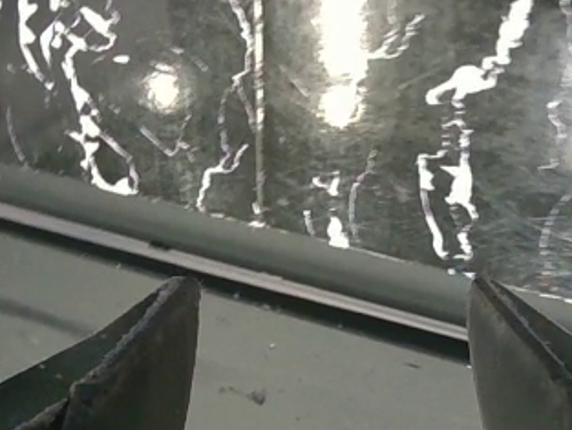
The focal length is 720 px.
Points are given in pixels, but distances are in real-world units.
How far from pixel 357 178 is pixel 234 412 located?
6.32 inches

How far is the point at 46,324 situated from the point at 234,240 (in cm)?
14.2

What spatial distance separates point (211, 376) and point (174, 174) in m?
0.112

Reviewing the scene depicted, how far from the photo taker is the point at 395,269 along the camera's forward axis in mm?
282

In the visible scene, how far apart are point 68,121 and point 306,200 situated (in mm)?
111

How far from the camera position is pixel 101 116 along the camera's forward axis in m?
0.303

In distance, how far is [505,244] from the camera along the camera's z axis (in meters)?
0.253

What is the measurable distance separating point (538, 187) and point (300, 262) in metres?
0.108

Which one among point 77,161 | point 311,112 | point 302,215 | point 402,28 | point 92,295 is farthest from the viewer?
point 92,295

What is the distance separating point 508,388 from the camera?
113 millimetres

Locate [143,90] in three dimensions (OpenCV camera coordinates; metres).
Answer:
(-0.056, -0.049, 0.286)

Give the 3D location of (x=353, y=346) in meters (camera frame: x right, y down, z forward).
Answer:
(0.030, 0.057, 0.310)

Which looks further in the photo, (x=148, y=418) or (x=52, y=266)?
(x=52, y=266)

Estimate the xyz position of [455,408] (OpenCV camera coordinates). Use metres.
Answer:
(0.073, 0.083, 0.303)

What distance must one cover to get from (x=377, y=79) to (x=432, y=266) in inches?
3.03

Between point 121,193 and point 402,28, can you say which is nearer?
point 402,28

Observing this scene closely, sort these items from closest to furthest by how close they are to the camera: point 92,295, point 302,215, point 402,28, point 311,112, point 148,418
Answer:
point 148,418 < point 402,28 < point 311,112 < point 302,215 < point 92,295

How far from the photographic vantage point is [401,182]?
10.16 inches

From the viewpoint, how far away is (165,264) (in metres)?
0.339

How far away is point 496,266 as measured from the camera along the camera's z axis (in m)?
0.260

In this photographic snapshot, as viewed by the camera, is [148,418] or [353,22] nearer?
[148,418]

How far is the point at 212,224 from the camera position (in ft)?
1.024

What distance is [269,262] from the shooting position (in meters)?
0.312
